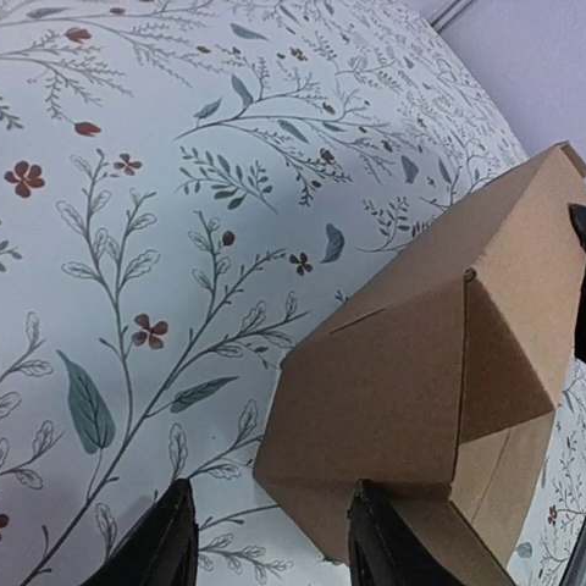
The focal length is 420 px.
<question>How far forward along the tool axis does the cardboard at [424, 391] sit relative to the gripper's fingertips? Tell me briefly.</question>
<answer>0.5 inches or so.</answer>
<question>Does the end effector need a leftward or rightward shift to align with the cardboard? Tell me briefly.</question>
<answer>Easy: right.</answer>
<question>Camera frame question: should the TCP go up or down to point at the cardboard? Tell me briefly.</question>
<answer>Up, as the camera sees it.</answer>
